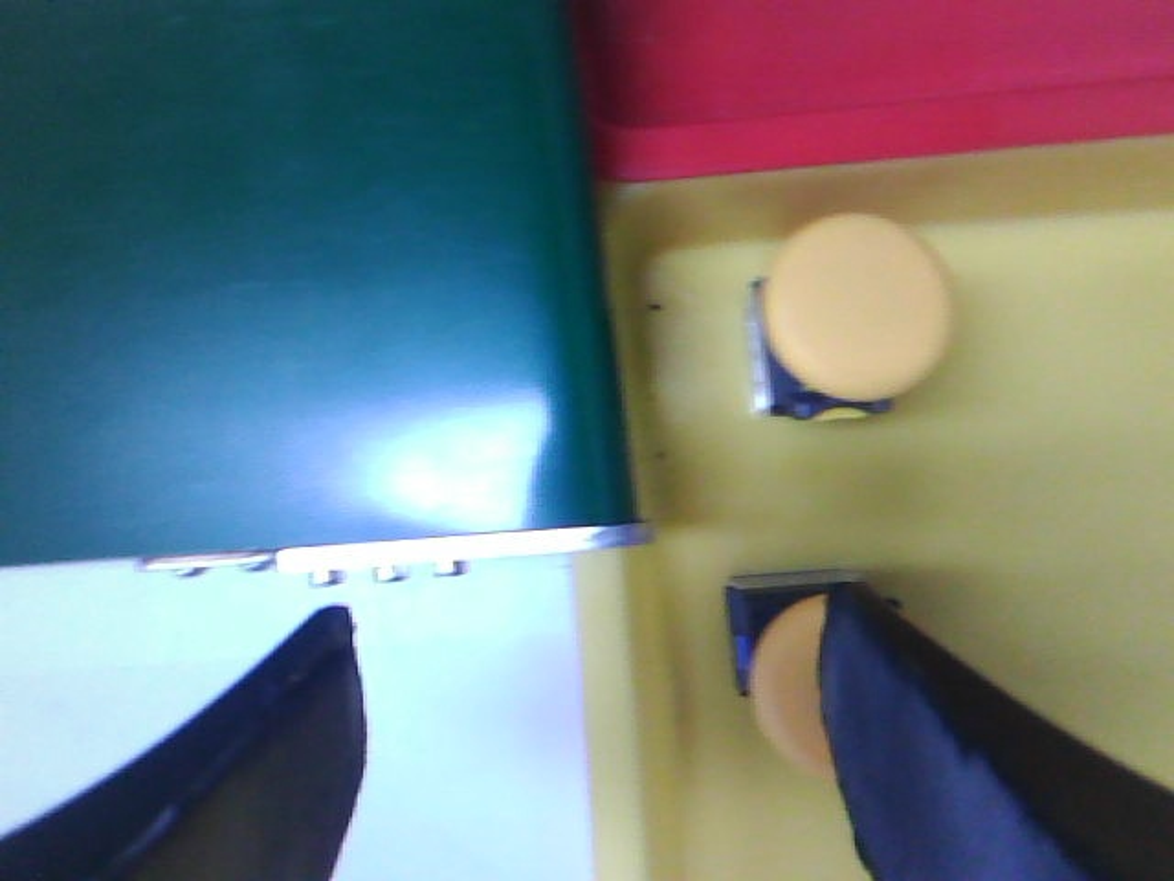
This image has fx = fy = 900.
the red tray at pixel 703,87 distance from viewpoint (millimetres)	264
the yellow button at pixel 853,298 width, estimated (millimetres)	37
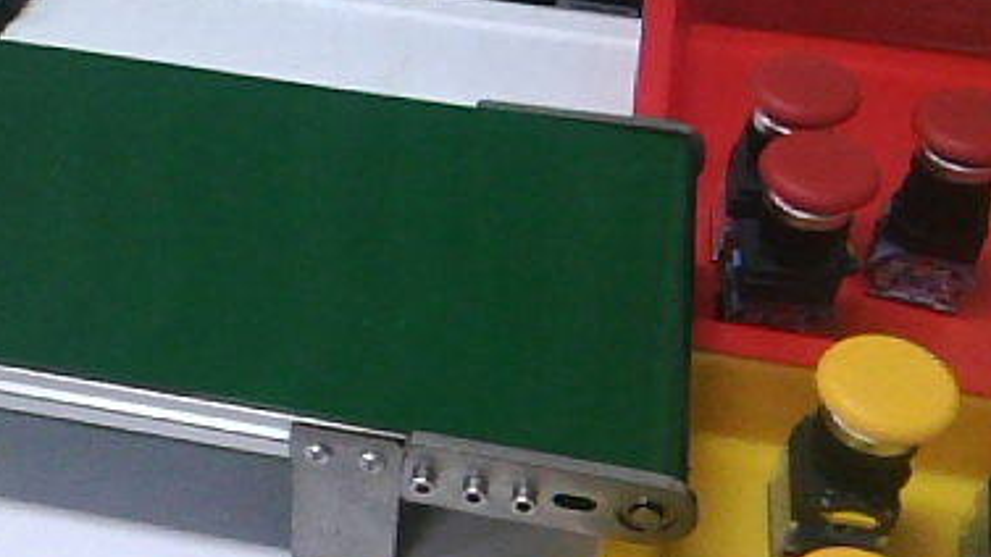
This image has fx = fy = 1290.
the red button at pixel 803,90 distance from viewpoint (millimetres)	449
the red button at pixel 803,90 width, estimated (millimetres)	34
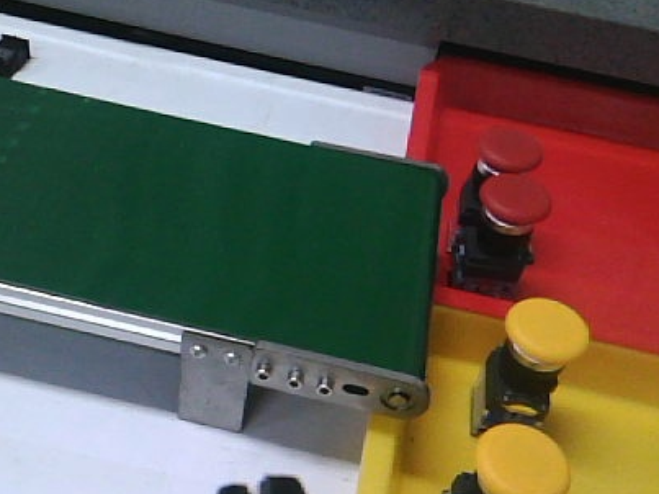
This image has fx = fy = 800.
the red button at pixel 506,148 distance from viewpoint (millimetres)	457
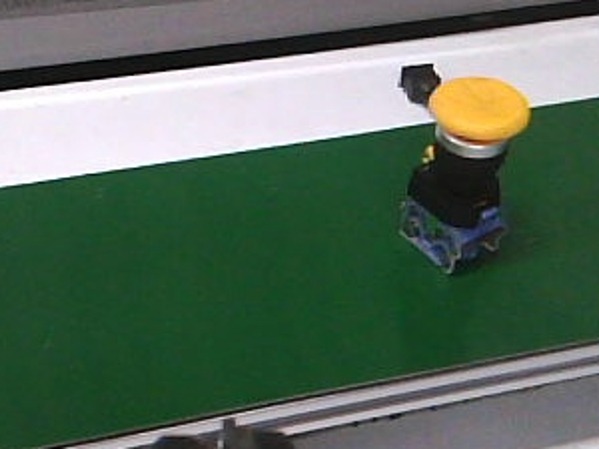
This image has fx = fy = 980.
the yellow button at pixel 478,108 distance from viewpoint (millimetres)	374
